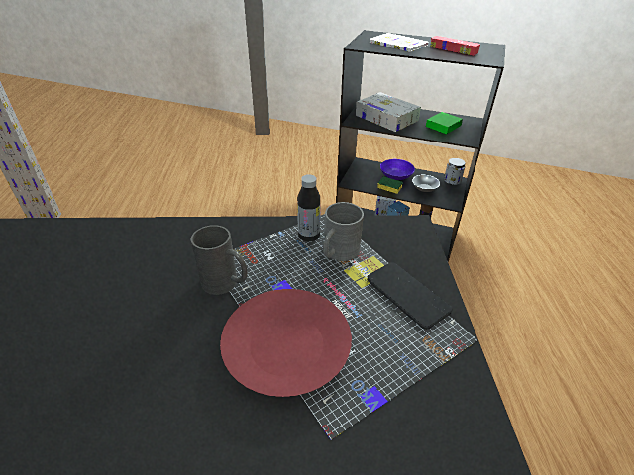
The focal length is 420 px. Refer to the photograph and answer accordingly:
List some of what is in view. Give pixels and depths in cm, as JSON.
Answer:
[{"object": "phone", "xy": [409, 295], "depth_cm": 78.4}, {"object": "mug", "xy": [343, 234], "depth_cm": 82.0}, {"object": "bottle", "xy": [308, 210], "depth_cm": 85.9}, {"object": "plate", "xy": [285, 342], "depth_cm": 70.3}]

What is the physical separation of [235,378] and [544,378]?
1.389 metres

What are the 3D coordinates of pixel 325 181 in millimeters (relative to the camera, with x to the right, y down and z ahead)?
(52, -347, 2617)

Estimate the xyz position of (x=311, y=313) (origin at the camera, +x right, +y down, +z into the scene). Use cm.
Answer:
(-1.0, 13.4, 74.7)

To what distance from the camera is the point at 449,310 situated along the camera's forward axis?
757mm

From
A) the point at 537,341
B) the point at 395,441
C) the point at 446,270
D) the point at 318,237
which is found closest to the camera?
the point at 395,441

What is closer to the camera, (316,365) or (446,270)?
(316,365)

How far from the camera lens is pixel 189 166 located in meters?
2.736

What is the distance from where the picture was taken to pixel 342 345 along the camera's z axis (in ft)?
2.241

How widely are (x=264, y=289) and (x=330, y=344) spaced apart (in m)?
0.180

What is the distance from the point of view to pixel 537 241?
2.188 metres

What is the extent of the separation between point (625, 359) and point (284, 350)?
159.8 cm

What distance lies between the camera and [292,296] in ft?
2.506

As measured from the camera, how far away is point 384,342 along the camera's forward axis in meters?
0.711

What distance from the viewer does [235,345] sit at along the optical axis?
686 mm

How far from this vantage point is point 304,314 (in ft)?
2.453

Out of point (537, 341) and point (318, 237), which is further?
point (537, 341)

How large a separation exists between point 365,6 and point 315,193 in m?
2.242
